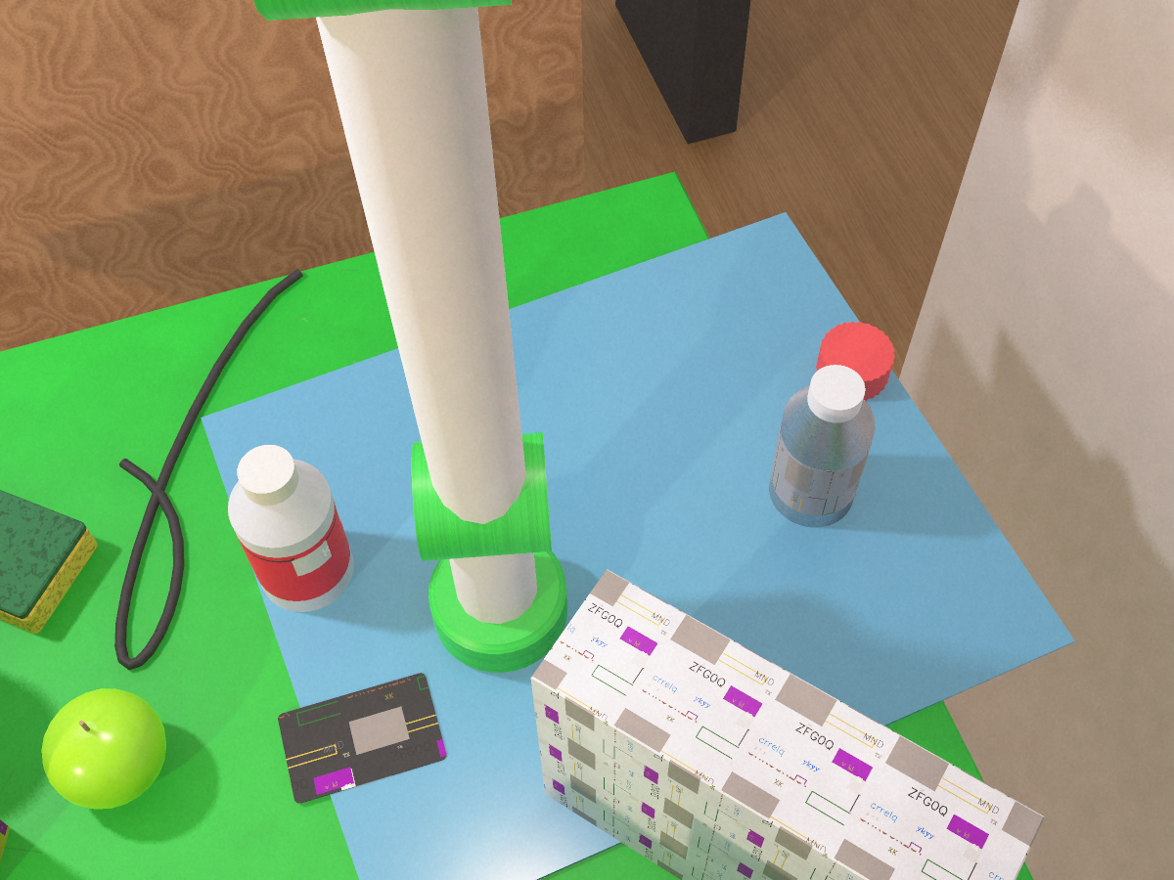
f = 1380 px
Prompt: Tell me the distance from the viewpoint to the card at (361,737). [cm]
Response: Roughly 77.4 cm.

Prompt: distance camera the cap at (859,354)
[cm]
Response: That's 88.1 cm.

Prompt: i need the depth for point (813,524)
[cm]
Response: 83.9 cm from the camera.

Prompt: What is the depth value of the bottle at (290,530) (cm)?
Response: I'd estimate 74.4 cm.

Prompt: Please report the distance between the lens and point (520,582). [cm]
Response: I'd say 74.4 cm.

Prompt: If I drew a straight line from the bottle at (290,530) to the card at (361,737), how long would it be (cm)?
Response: Just about 12.7 cm.

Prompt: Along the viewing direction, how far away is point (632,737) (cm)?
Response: Maybe 59.8 cm.

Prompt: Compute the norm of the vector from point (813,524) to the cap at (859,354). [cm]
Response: ~12.0 cm

